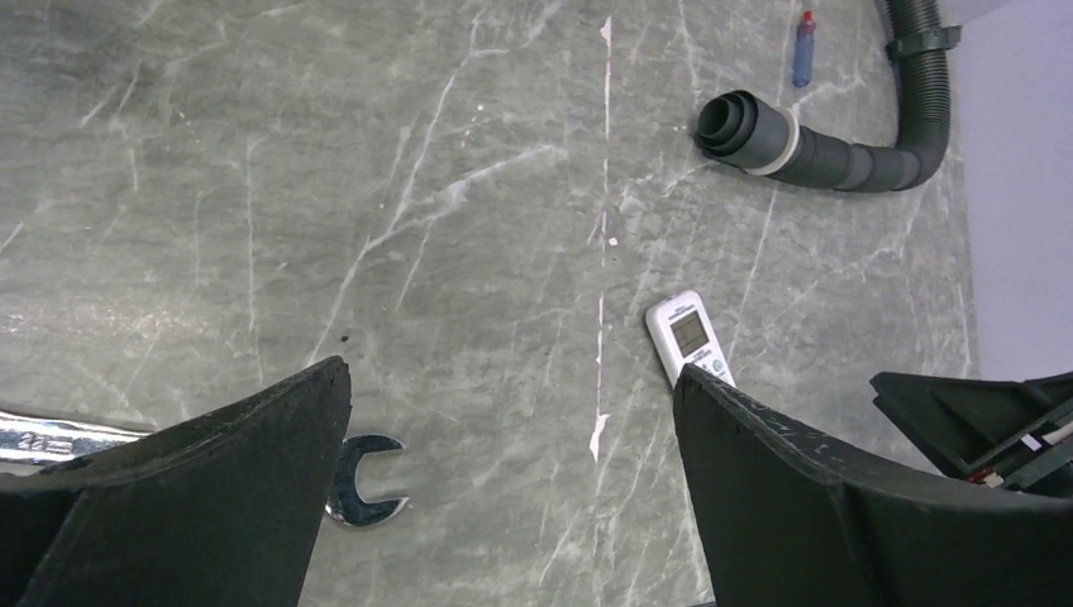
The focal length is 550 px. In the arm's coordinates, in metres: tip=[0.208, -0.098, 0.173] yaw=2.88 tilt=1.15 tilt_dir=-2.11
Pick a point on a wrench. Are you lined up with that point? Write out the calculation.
Wrench: pixel (42, 441)
Where the gripper would land if it went straight down: (356, 385)
Error right in the image ≈ -0.123 m
Error up in the image ≈ -0.027 m
Image right, in the arm's axes = (cos(yaw), sin(yaw)) = (cos(2.88), sin(2.88)) = (-0.966, 0.259)
Image up, in the arm's axes = (-sin(yaw), cos(yaw)) = (-0.259, -0.966)
Move = error right × image right + error up × image up = -0.123 × (-0.966, 0.259) + (-0.027) × (-0.259, -0.966) = (0.126, -0.006) m
Goal = tip + move = (0.208, -0.098) + (0.126, -0.006) = (0.334, -0.104) m
Distance to move = √(0.126² + (-0.006)²) = 0.126 m
Lined up (within 0.02 m)? 0.126 ≥ 0.02, so no
